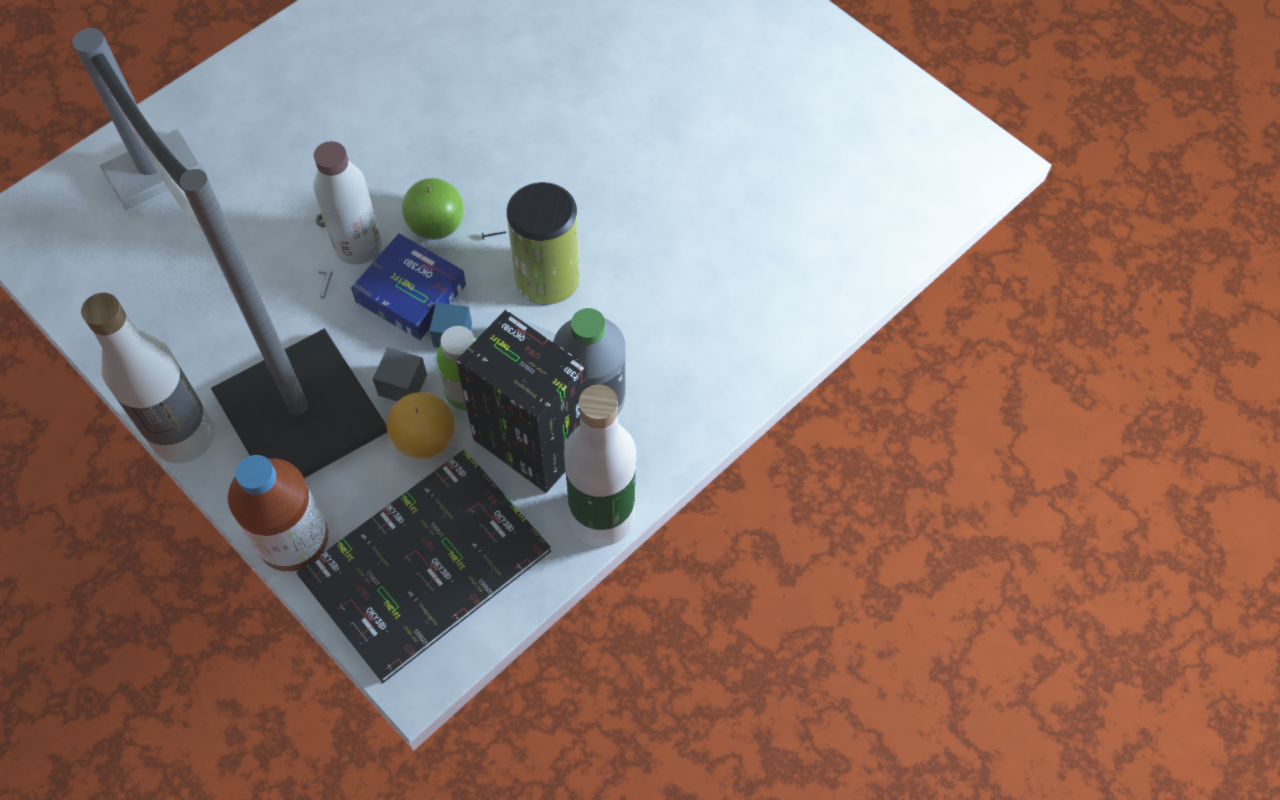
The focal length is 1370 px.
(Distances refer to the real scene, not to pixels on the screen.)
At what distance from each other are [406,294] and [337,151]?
0.15 metres

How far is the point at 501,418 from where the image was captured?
1194 millimetres

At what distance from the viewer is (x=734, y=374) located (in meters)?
1.33

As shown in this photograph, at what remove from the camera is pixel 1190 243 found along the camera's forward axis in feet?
7.49

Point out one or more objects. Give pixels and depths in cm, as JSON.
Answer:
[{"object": "box", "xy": [408, 285], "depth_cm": 134.1}]

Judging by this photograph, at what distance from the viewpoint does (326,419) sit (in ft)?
4.23

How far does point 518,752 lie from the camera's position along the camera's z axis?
1882 mm

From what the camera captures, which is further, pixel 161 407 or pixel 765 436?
pixel 765 436

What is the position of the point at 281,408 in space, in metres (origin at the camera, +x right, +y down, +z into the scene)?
(-0.339, 0.008, 1.293)

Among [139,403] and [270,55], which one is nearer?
[139,403]

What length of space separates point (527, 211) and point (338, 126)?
0.32 m

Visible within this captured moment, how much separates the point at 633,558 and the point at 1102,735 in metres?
0.70

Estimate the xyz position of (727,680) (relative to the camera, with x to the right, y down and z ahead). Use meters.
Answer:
(0.124, 0.396, 1.932)

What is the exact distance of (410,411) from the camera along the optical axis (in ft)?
4.09

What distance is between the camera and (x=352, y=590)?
1216 mm

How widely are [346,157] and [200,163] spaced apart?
0.24 m

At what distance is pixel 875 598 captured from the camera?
1.99 metres

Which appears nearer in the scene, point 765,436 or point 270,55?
point 270,55
